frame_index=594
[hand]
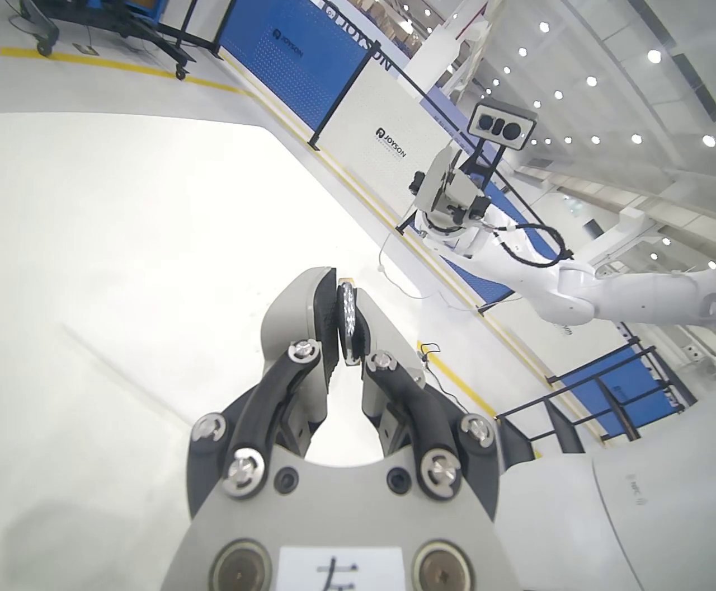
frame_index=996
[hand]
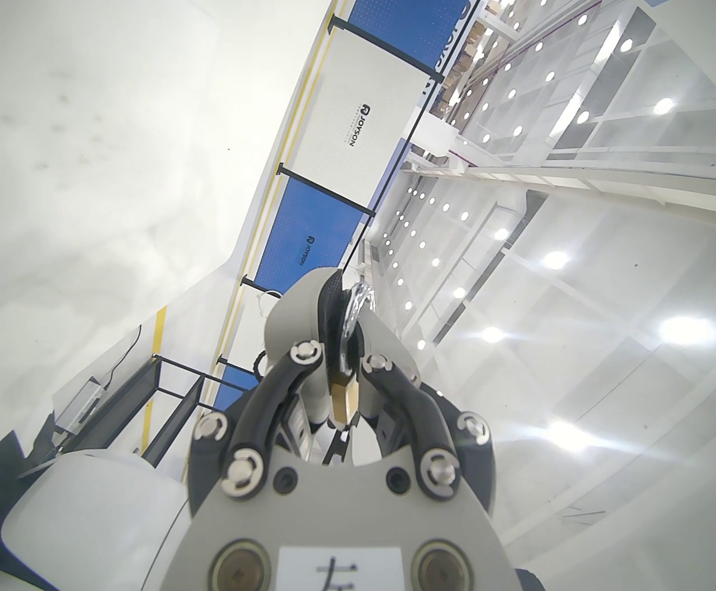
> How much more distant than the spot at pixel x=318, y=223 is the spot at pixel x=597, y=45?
approximately 355.7 centimetres
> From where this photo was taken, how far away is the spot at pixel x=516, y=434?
approximately 650.6 centimetres
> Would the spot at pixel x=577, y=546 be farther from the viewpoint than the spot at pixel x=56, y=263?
yes
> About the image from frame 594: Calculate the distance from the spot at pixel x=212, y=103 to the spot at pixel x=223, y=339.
approximately 262.2 centimetres
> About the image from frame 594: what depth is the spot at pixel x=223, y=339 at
approximately 26.7 centimetres
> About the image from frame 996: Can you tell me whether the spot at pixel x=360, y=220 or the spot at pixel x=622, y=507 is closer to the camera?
the spot at pixel x=360, y=220
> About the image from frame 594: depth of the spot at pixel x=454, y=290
approximately 347.8 centimetres
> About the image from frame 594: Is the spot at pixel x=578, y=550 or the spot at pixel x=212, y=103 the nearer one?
the spot at pixel x=578, y=550
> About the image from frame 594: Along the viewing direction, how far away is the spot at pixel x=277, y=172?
approximately 54.7 centimetres
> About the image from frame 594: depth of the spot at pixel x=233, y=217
approximately 38.0 centimetres
